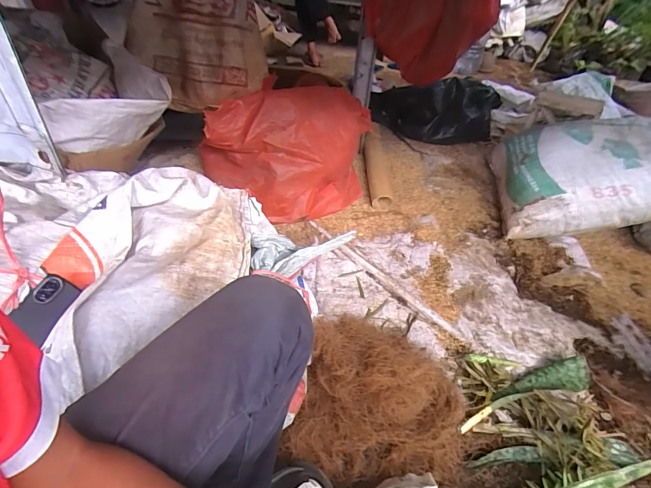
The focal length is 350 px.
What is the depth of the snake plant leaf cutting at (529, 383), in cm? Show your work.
Edges: (460, 426), (590, 380)
Physical size: about 30.6 cm
Apparent size = sqrt((590 - 460)^2 + (426 - 380)^2) = 138 px
Distance = focal length * physical size / apparent size = 350 * 30.6 / 138 = 77.6 cm
